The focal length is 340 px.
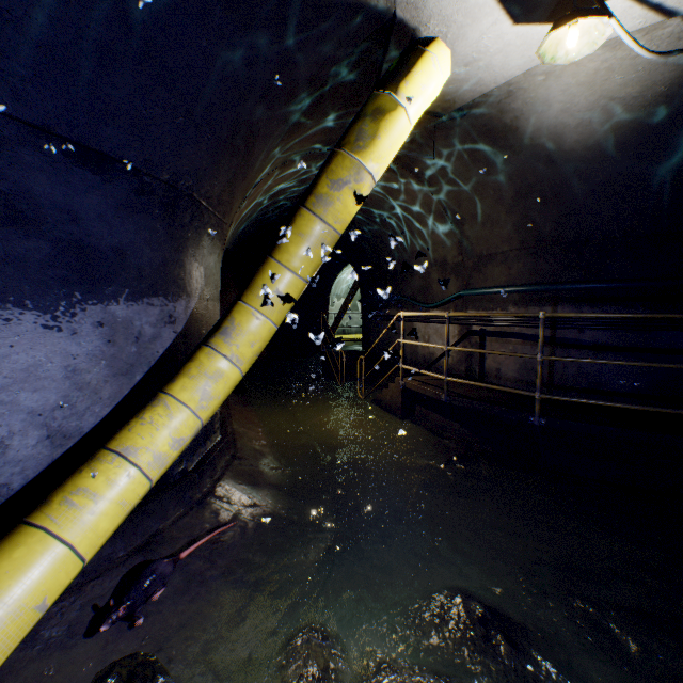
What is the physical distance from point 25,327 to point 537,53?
404cm

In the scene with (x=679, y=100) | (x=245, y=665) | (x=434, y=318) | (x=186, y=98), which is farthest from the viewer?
(x=434, y=318)

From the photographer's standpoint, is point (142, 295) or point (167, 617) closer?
point (167, 617)

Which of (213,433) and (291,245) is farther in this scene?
(213,433)

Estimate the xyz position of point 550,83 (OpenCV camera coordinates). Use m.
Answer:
(2.30, -2.84, 3.76)

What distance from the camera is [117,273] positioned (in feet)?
7.94

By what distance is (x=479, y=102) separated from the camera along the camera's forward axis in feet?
13.8

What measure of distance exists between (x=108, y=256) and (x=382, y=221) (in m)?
6.65

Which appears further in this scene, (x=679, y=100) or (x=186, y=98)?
(x=679, y=100)

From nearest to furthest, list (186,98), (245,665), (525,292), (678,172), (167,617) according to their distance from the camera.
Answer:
(245,665)
(167,617)
(186,98)
(678,172)
(525,292)

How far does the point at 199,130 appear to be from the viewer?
2.79 meters

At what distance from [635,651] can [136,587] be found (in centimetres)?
309

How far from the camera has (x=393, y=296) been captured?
9.10 m

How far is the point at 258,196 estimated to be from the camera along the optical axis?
614 centimetres

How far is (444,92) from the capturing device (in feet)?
12.8

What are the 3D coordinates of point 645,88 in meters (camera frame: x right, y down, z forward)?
(3.17, -2.65, 3.56)

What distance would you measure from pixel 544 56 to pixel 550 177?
2.28 m

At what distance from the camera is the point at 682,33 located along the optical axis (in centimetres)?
311

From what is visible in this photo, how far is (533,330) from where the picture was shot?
5.39 metres

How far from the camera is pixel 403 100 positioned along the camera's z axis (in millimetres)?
2531

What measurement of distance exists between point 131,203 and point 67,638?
272cm

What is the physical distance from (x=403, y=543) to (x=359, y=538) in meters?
0.43

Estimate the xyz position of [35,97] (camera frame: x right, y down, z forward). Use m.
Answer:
(-1.66, -1.32, 1.85)
